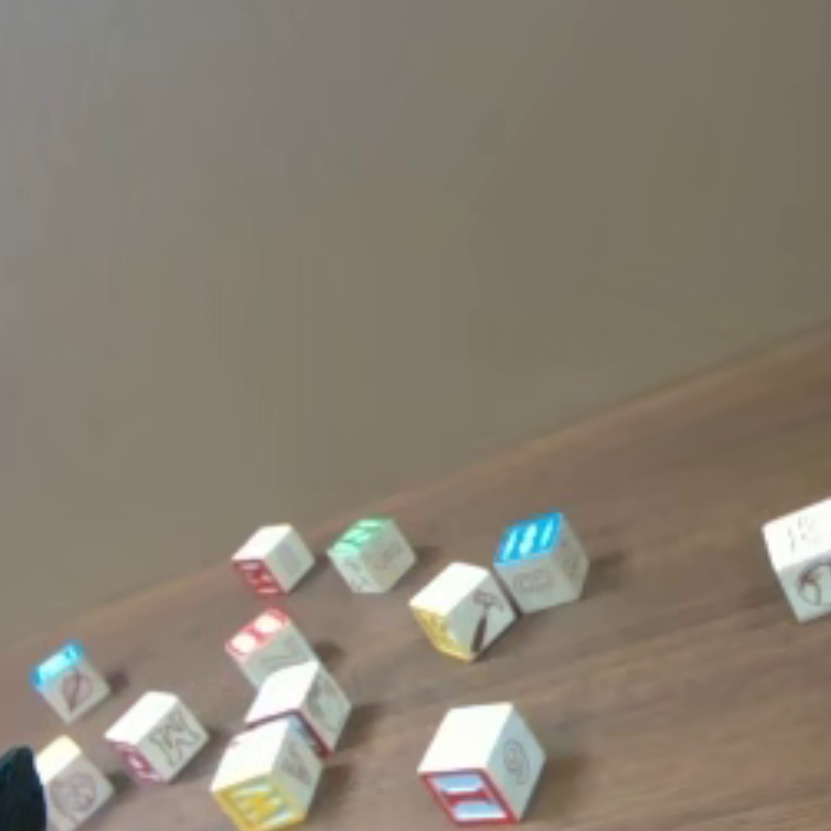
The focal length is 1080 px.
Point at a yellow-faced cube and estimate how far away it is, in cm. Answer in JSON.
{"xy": [266, 776], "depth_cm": 42.3}
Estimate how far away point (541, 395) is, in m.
0.654
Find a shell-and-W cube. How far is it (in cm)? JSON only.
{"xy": [465, 614], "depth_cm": 47.4}
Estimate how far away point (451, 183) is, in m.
0.601
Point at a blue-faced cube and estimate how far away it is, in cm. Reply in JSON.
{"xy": [541, 561], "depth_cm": 47.4}
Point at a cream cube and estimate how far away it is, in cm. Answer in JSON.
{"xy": [481, 769], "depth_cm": 36.5}
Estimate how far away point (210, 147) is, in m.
0.605
